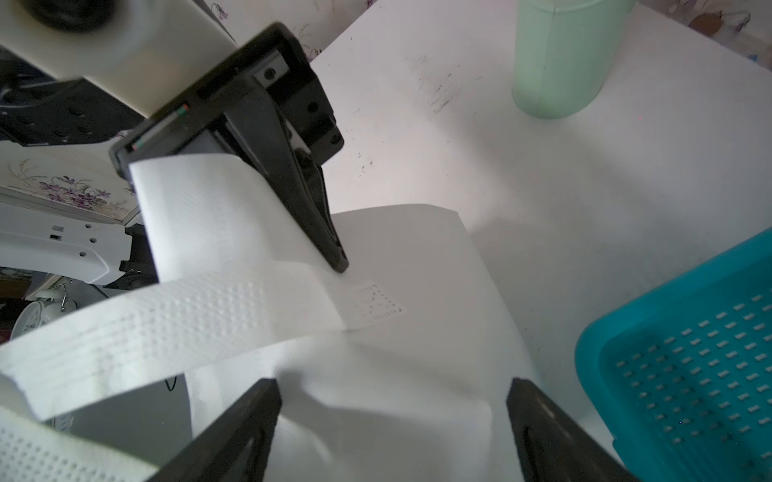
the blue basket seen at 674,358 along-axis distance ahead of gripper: 11.6 cm.
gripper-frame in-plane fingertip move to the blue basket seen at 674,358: 26.1 cm right, 11.5 cm down.
